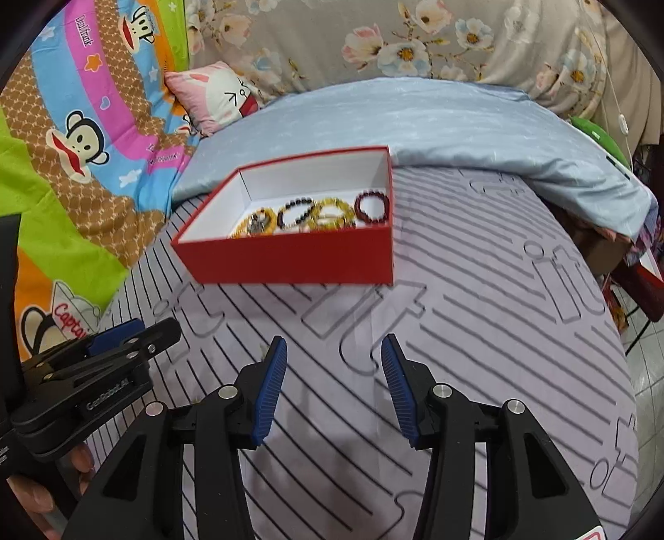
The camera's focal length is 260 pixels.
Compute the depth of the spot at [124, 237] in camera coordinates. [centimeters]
The distance between the lens and the spot at [124, 237] is 40.5 cm.
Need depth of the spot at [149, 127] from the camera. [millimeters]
The camera sees the spot at [149, 127] at a depth of 533 mm.
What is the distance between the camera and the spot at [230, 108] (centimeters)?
The spot at [230, 108] is at a depth of 78.2 cm.
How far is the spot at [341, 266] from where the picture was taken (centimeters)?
The range from the camera to the spot at [341, 266] is 22.1 cm.
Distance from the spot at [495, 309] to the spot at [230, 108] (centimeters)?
Measured in 3D, the distance from the spot at [230, 108] to the spot at [495, 309] is 106.1 cm.
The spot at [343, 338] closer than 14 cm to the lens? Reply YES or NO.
NO
